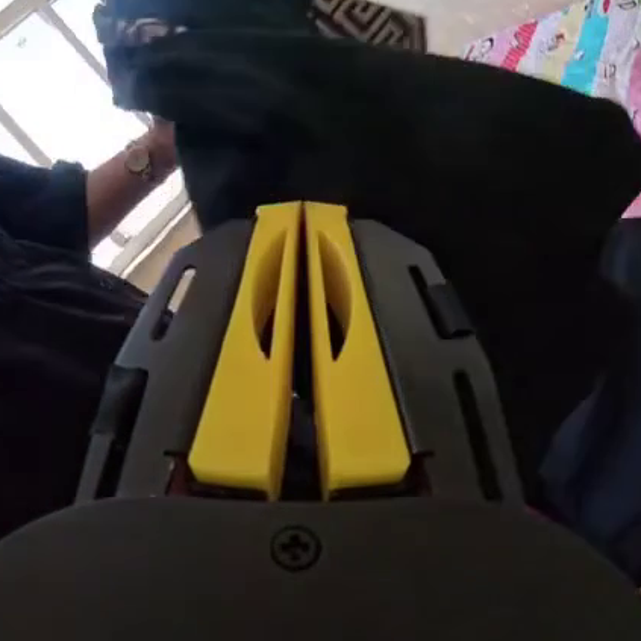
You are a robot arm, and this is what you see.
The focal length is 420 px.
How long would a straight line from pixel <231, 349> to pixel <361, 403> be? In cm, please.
2.6 centimetres.
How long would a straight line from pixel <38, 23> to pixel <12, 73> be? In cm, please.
32.4 centimetres.
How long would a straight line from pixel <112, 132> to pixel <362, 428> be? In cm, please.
240.4 centimetres.
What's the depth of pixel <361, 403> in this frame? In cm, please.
7.4 centimetres.
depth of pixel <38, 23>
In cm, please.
158.5 centimetres.
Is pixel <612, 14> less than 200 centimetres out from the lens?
Yes.
